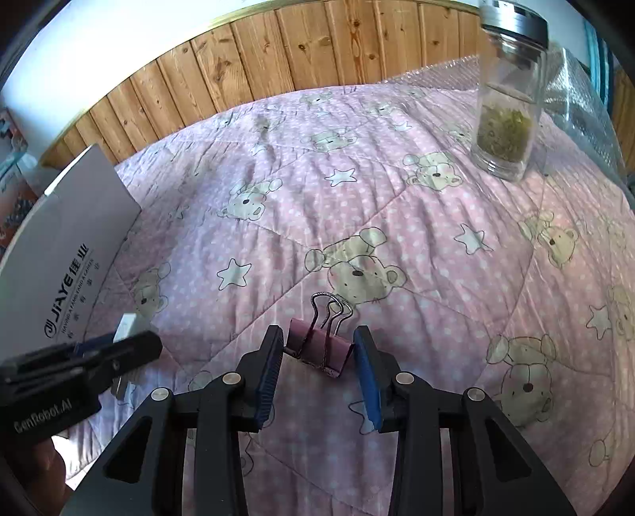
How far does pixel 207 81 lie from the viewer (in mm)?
365

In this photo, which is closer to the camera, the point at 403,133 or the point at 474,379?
the point at 474,379

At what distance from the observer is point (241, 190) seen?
0.226 m

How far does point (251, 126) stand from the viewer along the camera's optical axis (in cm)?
33.4

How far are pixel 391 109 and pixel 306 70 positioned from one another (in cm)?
22.2

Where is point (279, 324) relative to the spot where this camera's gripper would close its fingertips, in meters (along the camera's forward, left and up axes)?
(0.009, 0.023, 0.004)

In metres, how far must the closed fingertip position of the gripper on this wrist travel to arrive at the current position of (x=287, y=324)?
0.021

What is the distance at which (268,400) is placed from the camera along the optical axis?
0.080m

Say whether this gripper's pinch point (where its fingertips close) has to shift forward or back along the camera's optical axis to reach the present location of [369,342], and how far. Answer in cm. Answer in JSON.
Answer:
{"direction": "back", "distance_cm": 2.5}

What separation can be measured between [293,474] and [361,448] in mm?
37

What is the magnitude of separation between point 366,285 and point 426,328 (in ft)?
0.143

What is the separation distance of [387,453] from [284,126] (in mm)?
374

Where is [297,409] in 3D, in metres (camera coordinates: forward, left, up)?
(0.109, 0.010, -0.072)

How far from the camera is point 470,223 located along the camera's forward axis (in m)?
0.155

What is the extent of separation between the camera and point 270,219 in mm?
192

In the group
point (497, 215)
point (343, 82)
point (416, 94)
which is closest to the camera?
point (497, 215)

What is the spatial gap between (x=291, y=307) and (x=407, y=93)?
43.8cm

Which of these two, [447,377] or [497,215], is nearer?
[447,377]

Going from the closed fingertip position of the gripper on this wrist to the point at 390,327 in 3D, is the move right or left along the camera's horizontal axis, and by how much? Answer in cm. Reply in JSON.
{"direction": "right", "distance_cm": 3.9}

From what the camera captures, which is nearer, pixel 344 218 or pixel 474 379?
pixel 474 379

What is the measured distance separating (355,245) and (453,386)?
0.107m

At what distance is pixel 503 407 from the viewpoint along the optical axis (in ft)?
0.276

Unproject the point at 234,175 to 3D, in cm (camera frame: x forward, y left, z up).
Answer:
(24.6, 9.2, 10.4)

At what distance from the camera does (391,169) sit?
205mm

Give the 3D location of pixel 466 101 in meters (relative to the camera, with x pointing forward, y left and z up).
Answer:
(0.305, -0.272, 0.305)

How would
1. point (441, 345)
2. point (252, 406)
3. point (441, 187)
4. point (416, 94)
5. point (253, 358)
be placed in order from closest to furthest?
point (252, 406)
point (253, 358)
point (441, 345)
point (441, 187)
point (416, 94)

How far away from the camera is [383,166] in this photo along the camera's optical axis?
8.22 inches
